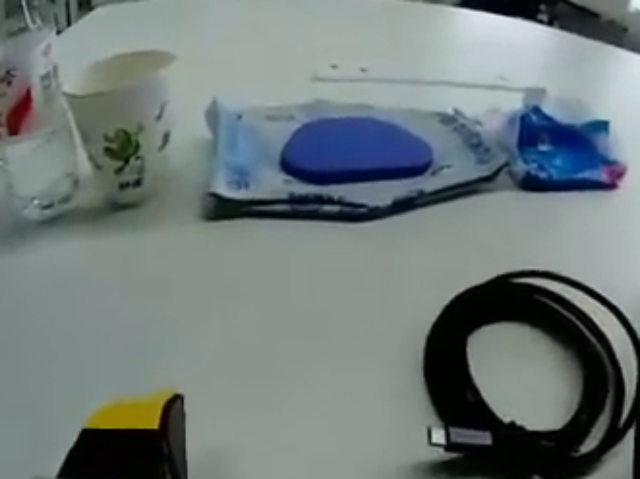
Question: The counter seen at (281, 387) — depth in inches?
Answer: about 6.6 inches

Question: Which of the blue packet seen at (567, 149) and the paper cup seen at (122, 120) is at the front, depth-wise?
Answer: the paper cup

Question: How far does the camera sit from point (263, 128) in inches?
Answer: about 11.9 inches

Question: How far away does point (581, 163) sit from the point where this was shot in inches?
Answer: about 12.1 inches

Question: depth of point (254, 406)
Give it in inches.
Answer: about 6.3 inches

